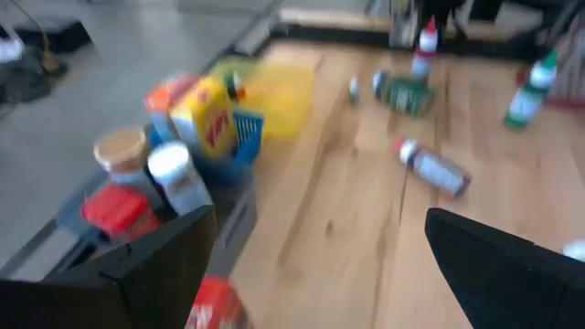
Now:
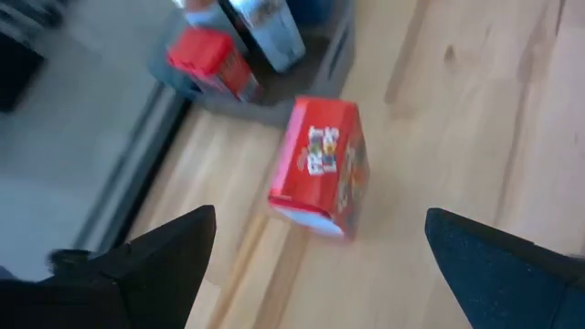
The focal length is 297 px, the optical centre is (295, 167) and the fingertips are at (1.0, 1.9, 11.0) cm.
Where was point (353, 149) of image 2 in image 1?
[230, 320]
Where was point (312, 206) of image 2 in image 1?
out of view
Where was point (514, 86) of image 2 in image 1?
[374, 262]
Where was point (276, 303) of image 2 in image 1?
out of view
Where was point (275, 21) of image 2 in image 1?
[190, 192]
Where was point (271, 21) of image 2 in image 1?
[186, 191]
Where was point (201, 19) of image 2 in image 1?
[124, 179]
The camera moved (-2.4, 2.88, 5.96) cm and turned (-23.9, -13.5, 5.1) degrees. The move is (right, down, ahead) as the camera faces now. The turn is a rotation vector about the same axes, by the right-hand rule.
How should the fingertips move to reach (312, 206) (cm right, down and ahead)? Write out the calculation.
Match in image 1: out of view, so can't triangulate
Depth ≈ 15.4 cm
Right of the camera = (x - centre x) * depth / focal length = (312 - 295) * 15.4 / 297 = 0.9 cm
Down from the camera = (y - centre y) * depth / focal length = (206 - 167) * 15.4 / 297 = 2.0 cm
Offset = (right, down, depth) - fingertips = (0.9, 2.0, 15.4) - (1.0, 1.9, 11.0) = (-0.1, 0.1, 4.4) cm
Between the fingers? no
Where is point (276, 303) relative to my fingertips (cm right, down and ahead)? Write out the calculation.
Match in image 1: out of view, so can't triangulate
Depth ≈ 27.0 cm
Right of the camera = (x - centre x) * depth / focal length = (276 - 295) * 27.0 / 297 = -1.7 cm
Down from the camera = (y - centre y) * depth / focal length = (303 - 167) * 27.0 / 297 = 12.4 cm
Offset = (right, down, depth) - fingertips = (-1.7, 12.4, 27.0) - (1.0, 1.9, 11.0) = (-2.7, 10.5, 16.0) cm
Between the fingers? no
